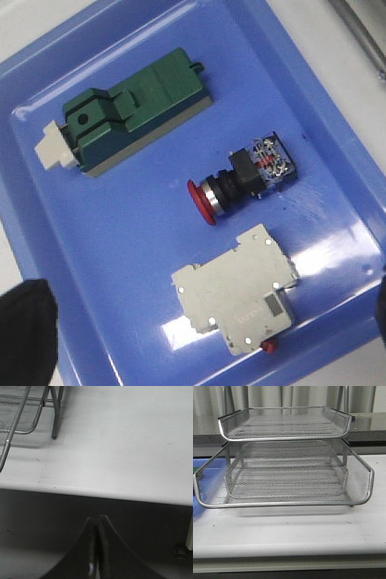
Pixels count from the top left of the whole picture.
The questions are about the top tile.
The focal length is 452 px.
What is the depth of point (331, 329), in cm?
29.4
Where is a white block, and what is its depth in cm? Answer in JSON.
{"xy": [235, 300], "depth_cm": 29.4}
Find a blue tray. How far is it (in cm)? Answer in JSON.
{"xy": [4, 110], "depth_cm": 40.1}
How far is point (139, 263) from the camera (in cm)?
35.2
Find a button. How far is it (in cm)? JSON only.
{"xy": [239, 182], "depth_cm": 31.7}
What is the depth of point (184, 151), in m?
0.36
